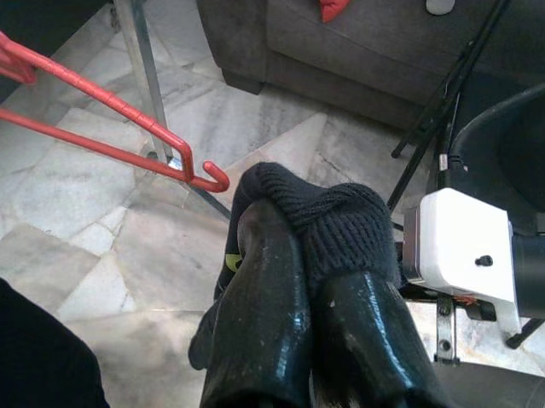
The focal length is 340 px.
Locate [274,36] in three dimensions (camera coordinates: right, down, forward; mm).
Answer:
(6, -433, 879)

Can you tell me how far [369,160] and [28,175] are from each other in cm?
98.6

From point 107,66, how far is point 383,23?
0.901 metres

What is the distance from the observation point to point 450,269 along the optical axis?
16.0 centimetres

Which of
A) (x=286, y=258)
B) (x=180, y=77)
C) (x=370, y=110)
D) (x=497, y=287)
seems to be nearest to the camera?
(x=286, y=258)

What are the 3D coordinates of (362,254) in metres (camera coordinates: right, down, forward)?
(0.018, 0.010, 0.067)

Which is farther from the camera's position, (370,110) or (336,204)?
(370,110)

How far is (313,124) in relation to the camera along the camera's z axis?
108.0 centimetres

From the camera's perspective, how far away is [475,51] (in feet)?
1.861

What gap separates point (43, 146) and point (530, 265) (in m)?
1.172

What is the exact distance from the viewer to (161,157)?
621 millimetres

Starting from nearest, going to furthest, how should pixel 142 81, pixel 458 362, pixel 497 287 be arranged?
pixel 497 287 < pixel 458 362 < pixel 142 81

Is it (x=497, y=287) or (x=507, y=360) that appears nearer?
(x=497, y=287)

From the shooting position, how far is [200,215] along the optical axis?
92.7cm

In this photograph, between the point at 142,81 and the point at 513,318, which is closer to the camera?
the point at 513,318

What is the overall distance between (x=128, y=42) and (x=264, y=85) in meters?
0.745

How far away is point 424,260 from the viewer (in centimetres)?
16.7

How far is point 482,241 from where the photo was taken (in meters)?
0.168

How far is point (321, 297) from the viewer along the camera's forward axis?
6.3 cm

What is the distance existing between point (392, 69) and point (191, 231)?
0.649 meters

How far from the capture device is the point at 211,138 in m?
1.040

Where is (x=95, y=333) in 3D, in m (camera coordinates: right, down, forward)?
(-0.407, 0.300, 0.789)

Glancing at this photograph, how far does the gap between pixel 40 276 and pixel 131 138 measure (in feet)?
1.460
